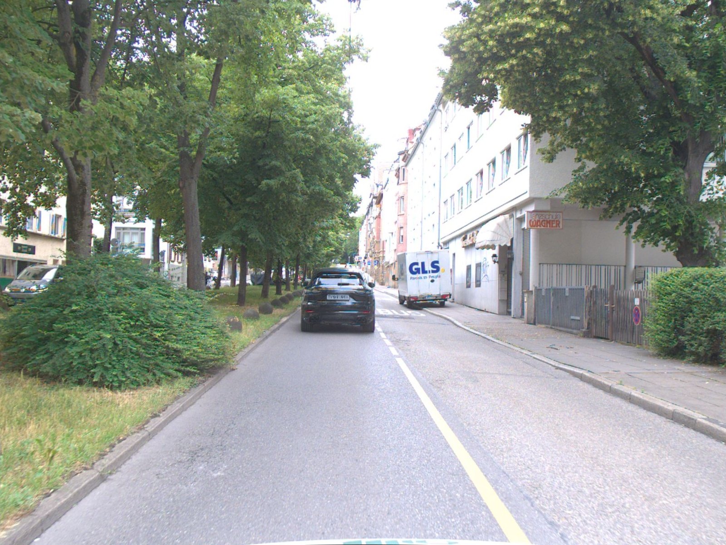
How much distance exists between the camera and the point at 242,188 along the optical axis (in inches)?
962

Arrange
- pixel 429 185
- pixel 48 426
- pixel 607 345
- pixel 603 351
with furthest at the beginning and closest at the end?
pixel 429 185 → pixel 607 345 → pixel 603 351 → pixel 48 426

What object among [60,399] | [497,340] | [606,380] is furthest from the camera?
[497,340]

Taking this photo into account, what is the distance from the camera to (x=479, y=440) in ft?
22.0

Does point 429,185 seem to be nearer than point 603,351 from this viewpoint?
No

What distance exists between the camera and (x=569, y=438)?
7024 millimetres

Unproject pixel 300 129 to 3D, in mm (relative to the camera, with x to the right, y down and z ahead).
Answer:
(-1890, -4131, 22168)

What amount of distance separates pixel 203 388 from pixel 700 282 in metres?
9.20

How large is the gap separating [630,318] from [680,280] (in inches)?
143

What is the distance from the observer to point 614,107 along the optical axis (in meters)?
19.4

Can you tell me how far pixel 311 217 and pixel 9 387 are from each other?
22.6m

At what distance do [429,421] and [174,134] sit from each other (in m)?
7.22

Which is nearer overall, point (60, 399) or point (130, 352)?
point (60, 399)

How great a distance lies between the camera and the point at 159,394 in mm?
7747

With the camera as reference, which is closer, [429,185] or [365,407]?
[365,407]

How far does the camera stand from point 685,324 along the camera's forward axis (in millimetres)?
14125

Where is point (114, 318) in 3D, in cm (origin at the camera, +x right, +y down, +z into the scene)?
(-296, 52, 873)

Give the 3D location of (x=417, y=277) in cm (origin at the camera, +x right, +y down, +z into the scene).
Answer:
(269, 23, 3651)

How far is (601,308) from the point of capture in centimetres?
1912

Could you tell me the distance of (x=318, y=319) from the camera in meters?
18.4

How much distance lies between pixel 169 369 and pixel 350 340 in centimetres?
939

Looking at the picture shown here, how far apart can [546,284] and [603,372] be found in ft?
46.2

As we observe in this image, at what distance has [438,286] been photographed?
120 feet
